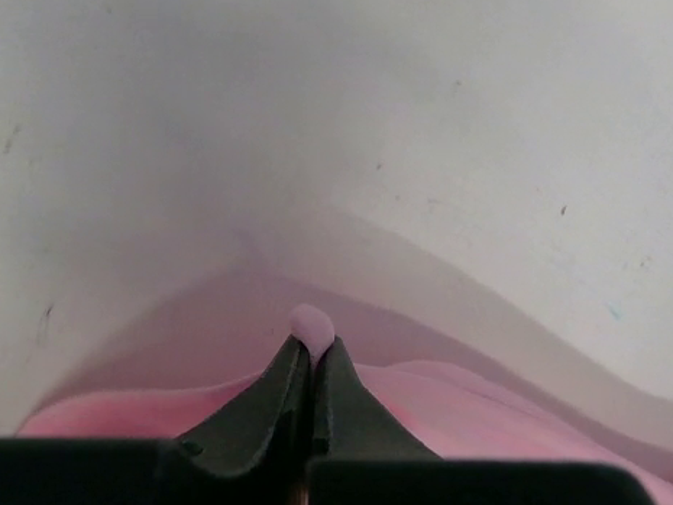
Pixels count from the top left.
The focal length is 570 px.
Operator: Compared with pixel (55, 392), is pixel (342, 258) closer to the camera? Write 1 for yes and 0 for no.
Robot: 0
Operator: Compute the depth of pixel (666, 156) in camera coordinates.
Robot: 0.292 meters
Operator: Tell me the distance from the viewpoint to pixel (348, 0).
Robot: 0.192 meters
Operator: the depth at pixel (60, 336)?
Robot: 0.188 meters
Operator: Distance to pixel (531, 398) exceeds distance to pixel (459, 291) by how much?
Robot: 0.056 meters
